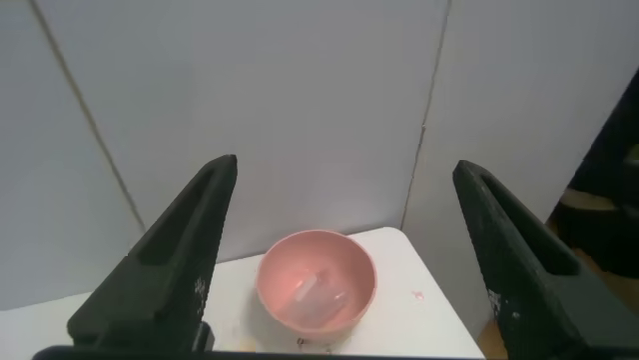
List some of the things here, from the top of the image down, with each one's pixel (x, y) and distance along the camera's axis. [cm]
pink bowl: [296, 257]; 45.2 cm
clear plastic object: [317, 300]; 43.4 cm

